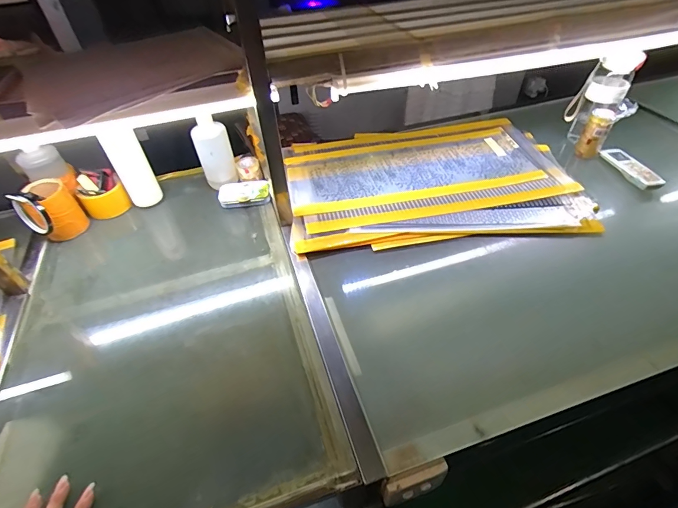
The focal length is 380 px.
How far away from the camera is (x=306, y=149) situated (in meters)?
0.94

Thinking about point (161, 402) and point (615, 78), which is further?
point (615, 78)

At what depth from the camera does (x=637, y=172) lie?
831 millimetres

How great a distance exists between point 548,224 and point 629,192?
0.25 m

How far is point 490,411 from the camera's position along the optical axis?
520 mm

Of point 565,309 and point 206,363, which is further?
point 565,309

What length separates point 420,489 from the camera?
512 mm

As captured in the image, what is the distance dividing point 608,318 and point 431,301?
28.9 cm

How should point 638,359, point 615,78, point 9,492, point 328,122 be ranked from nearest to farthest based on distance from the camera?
point 9,492 → point 638,359 → point 615,78 → point 328,122

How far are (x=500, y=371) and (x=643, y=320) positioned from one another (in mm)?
259

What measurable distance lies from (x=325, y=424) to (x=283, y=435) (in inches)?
2.23

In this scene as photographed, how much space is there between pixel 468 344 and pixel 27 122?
0.71 meters

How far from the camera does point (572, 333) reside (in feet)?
2.00

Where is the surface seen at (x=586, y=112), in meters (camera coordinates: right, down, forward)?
(0.610, -0.348, 0.925)

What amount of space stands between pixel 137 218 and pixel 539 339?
2.613 feet

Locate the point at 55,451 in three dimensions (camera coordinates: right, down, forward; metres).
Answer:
(-0.375, 0.261, 0.495)

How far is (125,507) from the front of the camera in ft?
1.46

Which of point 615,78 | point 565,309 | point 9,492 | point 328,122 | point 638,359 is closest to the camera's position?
point 9,492

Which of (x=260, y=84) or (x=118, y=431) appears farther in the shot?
(x=260, y=84)

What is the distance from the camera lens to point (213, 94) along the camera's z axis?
61.1 centimetres

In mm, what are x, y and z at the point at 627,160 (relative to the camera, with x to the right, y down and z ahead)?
(660, -214, 860)

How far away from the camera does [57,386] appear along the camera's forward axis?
80.1 cm

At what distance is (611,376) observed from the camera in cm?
54.2
